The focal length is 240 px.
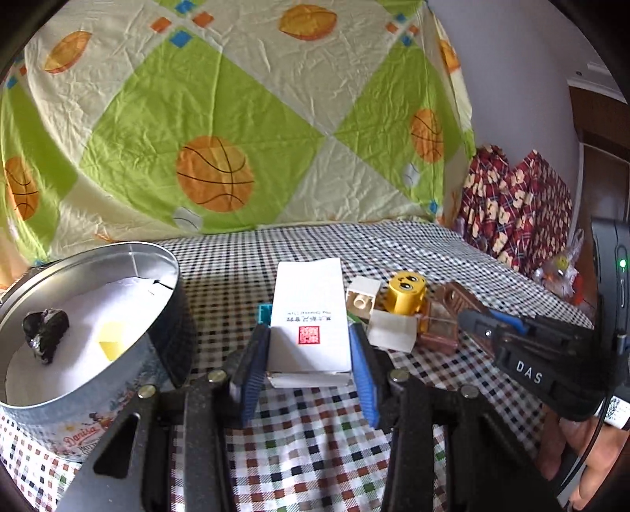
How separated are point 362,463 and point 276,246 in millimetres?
376

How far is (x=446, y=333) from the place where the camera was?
0.204m

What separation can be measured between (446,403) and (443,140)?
0.745 metres

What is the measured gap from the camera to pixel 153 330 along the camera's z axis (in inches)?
4.91

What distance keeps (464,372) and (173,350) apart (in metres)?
0.247

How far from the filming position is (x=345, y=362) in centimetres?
10.7

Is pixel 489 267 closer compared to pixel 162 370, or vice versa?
pixel 162 370

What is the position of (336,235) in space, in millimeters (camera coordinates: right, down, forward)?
(62, -72, 508)

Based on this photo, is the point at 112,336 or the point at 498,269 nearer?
the point at 112,336

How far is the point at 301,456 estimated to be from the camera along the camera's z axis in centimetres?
11.6

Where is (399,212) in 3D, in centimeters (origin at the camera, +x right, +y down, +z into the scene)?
(24.8, -15.4, 60.4)

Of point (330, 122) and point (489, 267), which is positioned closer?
point (489, 267)

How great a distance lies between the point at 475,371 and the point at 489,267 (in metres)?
0.322

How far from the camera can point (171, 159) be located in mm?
368

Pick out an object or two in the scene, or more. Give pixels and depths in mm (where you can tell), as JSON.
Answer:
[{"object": "white rectangular box", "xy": [309, 314], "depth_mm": 126}, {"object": "round metal tin", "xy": [78, 314]}]

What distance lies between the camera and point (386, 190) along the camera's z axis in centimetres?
56.7

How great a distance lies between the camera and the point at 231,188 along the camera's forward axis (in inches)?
17.41

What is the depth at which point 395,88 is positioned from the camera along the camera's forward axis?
45.1cm
